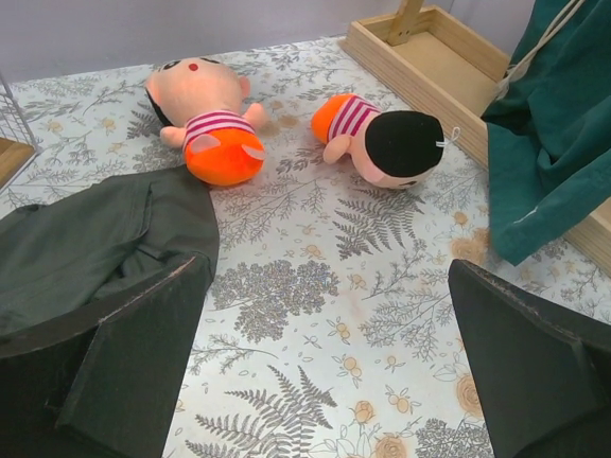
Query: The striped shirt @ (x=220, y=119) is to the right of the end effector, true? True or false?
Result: False.
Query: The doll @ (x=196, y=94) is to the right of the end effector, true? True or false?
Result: False.
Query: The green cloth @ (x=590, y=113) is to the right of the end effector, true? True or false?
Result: True.
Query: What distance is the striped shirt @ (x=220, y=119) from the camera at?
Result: The z-distance from the camera to the striped shirt @ (x=220, y=119) is 453 mm.
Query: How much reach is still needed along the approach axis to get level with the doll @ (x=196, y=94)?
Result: Moving straight along its axis, the tool tip reaches the level of the doll @ (x=196, y=94) after 313 mm.
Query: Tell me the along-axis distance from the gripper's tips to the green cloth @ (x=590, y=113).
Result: To be level with the green cloth @ (x=590, y=113), the gripper must still advance 296 mm.
